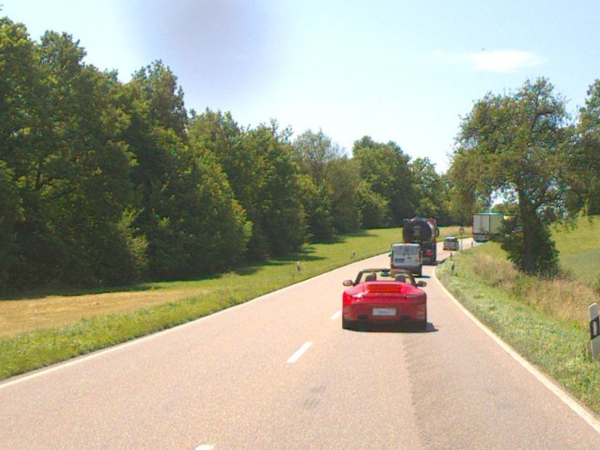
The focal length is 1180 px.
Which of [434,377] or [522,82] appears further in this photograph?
[522,82]

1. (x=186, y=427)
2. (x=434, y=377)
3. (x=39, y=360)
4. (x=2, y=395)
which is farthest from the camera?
(x=39, y=360)

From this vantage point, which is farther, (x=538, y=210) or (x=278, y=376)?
(x=538, y=210)

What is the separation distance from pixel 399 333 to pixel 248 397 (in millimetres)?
11243

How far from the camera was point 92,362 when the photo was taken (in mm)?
18971

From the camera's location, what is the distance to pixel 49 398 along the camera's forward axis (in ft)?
45.7

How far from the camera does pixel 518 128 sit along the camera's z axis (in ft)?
199

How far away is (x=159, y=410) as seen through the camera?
40.6 feet

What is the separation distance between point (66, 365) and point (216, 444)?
9.25 meters

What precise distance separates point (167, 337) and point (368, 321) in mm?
4172

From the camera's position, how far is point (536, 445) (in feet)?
32.4

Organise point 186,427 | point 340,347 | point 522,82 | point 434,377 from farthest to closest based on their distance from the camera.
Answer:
1. point 522,82
2. point 340,347
3. point 434,377
4. point 186,427

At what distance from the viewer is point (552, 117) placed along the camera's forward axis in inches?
2602

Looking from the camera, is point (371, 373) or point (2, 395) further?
point (371, 373)

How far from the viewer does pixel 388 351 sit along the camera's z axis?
19782mm

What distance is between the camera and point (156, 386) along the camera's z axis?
14.8m

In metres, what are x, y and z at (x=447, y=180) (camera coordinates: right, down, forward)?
(8.83, -2.55, 70.14)

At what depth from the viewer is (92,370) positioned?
17399mm

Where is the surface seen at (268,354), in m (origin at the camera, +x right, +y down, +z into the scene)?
(-0.49, 1.99, 18.98)

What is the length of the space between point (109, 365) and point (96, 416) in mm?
6613

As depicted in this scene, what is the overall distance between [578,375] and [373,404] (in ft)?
12.1

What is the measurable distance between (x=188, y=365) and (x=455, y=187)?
166 ft

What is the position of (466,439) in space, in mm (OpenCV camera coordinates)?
(1464, 1805, 10276)
